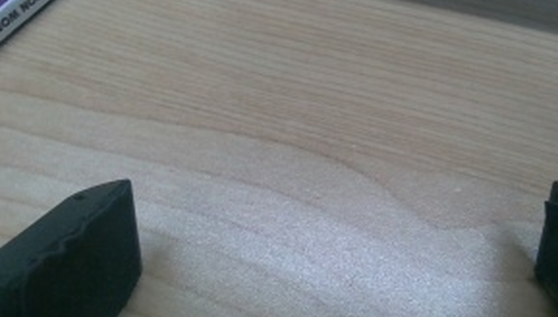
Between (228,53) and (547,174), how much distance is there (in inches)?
3.70

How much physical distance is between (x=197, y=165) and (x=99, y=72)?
45mm

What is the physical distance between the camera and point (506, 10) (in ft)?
0.430

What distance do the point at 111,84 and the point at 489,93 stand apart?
4.26 inches

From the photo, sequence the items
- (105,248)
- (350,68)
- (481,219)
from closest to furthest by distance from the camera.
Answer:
(105,248)
(481,219)
(350,68)

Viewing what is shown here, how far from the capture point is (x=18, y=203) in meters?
0.107

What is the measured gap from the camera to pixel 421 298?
9.0 cm

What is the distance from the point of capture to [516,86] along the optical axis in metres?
0.117

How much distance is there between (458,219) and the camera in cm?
9.9

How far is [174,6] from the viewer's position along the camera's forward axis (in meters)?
0.138

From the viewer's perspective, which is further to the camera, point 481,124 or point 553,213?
point 481,124

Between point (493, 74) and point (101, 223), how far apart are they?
11.0cm

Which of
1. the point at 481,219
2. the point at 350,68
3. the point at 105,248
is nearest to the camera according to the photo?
the point at 105,248

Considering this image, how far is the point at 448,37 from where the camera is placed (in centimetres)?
12.7

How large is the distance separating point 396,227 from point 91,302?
0.066m

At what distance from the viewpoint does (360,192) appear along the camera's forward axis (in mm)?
103

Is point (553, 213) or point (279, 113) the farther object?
point (279, 113)

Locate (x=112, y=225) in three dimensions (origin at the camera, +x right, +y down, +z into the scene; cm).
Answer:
(-3.0, 1.2, 7.6)

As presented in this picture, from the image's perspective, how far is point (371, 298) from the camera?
3.59 inches

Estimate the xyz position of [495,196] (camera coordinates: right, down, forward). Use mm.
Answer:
(54, 9, 101)

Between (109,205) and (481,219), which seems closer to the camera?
(109,205)

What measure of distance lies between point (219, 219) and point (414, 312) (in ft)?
0.163

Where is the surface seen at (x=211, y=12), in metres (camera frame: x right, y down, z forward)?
(-0.021, -0.046, 0.136)
